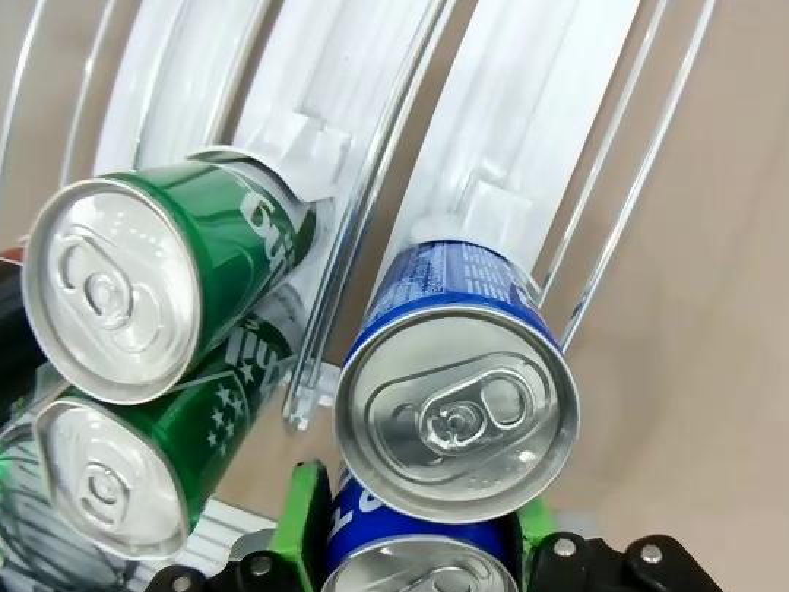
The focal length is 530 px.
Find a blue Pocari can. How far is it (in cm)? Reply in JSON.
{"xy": [458, 408], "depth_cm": 10.4}
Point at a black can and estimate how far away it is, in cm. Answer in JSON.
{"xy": [19, 382], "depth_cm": 12.4}
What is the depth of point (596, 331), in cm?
25.4
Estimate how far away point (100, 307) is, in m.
0.098
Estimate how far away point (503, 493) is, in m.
0.108
